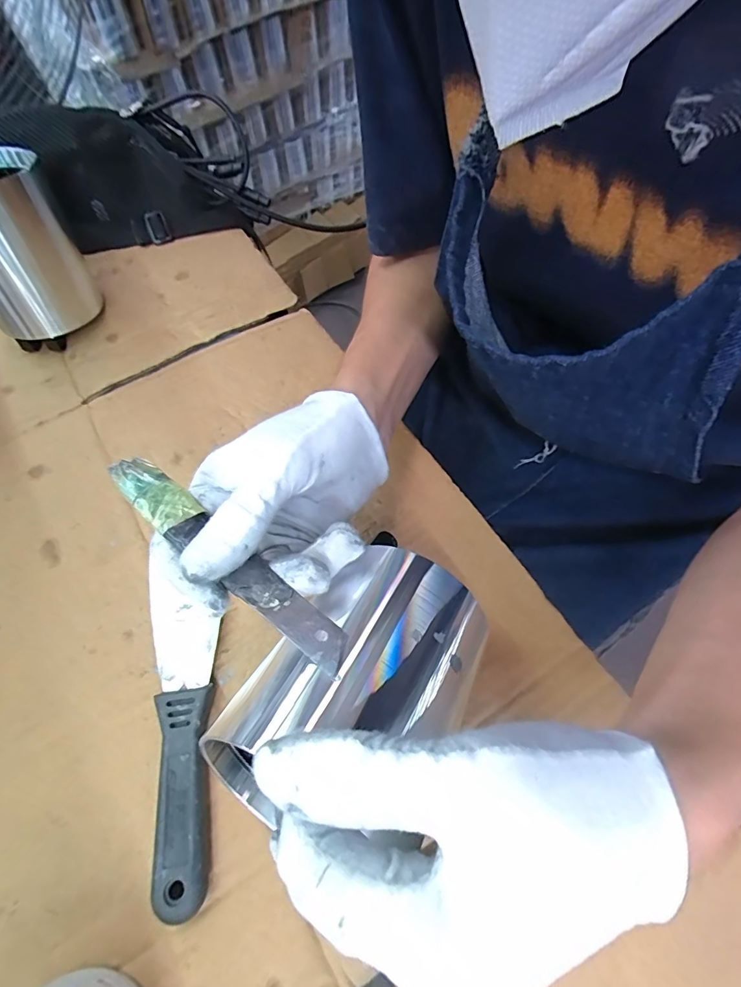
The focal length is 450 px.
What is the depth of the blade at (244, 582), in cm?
19.2
